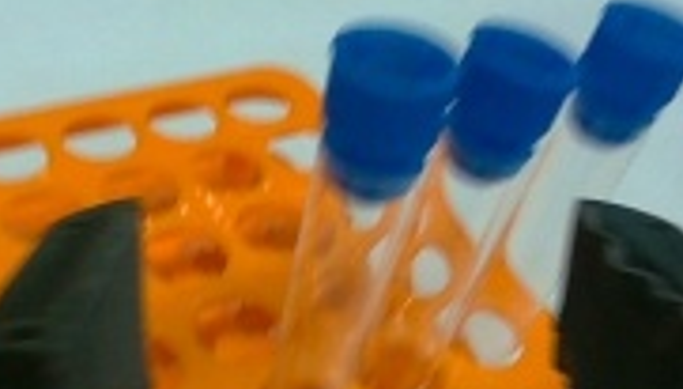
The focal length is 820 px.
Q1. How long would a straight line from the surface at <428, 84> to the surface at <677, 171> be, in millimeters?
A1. roughly 259 mm

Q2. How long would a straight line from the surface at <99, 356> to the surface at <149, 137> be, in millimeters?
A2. roughly 126 mm

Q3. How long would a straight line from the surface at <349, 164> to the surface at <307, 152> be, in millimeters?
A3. roughly 113 mm

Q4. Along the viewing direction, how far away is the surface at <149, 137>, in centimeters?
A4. roughly 19.9 cm

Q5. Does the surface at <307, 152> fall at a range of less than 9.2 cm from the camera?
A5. no

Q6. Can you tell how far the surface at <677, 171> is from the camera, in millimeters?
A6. roughly 330 mm

